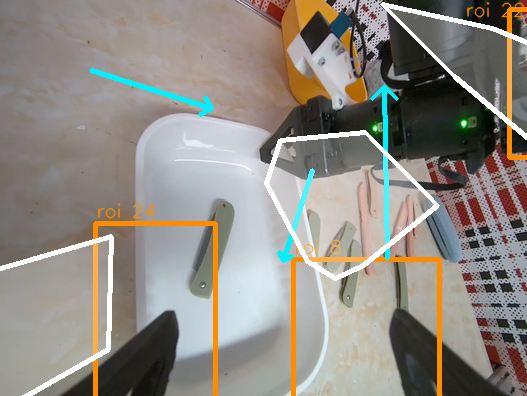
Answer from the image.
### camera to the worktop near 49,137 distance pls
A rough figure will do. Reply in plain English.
Judging by eye, the worktop near 49,137 is 22cm from the camera.

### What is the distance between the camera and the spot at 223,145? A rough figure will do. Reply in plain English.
Judging by eye, the spot at 223,145 is 27cm from the camera.

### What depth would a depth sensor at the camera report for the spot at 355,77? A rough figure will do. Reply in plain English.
The distance between the camera and the spot at 355,77 comes out to 22cm.

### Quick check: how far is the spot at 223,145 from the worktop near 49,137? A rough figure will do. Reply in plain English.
The distance of the spot at 223,145 from the worktop near 49,137 is about 15cm.

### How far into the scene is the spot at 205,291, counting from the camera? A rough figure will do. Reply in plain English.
The spot at 205,291 appears at a camera distance of 24cm.

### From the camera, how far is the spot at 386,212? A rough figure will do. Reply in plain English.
The distance between the lens and the spot at 386,212 is 45cm.

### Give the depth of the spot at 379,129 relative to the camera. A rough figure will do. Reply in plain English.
Judging by eye, the spot at 379,129 is 18cm from the camera.

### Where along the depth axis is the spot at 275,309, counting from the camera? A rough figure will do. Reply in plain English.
The spot at 275,309 sits 27cm from the camera.

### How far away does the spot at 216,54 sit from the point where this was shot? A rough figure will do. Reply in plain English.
The spot at 216,54 is at a depth of 35cm.

